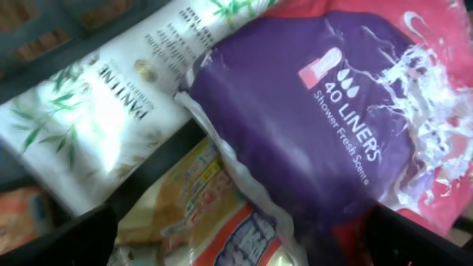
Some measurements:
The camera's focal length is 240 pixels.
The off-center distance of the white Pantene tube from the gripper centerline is 7.7 cm left.
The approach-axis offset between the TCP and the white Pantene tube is 4.1 cm.
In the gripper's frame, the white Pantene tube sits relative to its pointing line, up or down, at 2.2 cm up.
